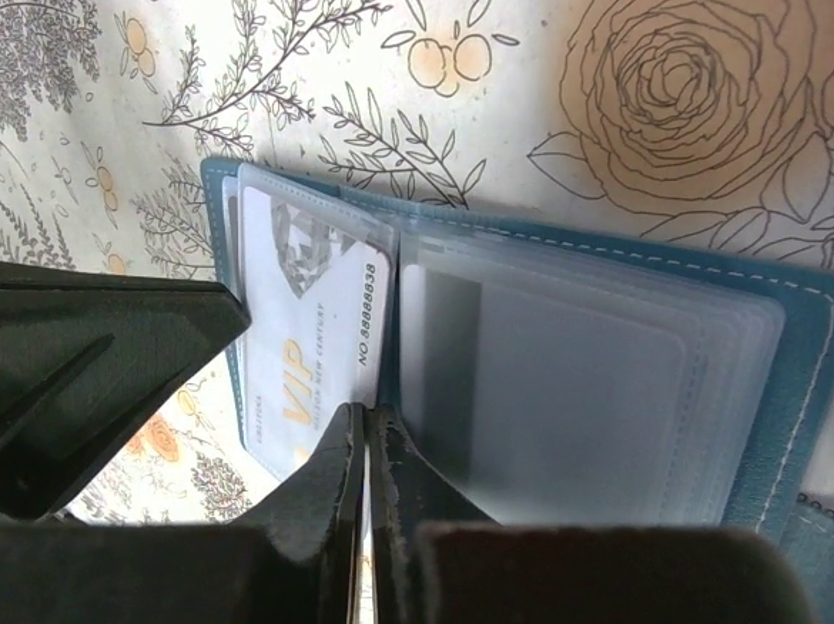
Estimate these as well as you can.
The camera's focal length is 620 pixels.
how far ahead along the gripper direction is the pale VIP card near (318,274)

That'd be 2.5 cm.

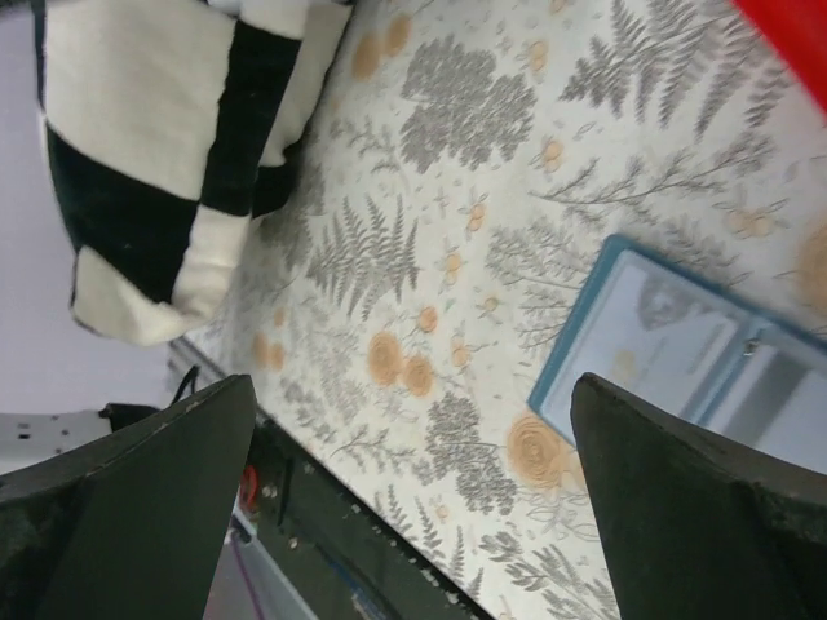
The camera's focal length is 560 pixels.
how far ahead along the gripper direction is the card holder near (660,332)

That'd be 6.8 cm.

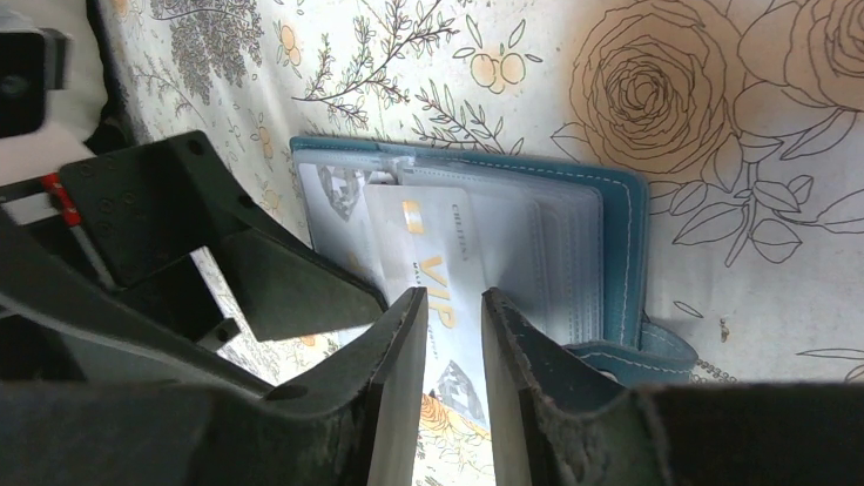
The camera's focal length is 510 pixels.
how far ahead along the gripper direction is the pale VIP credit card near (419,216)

That'd be 2.7 cm.

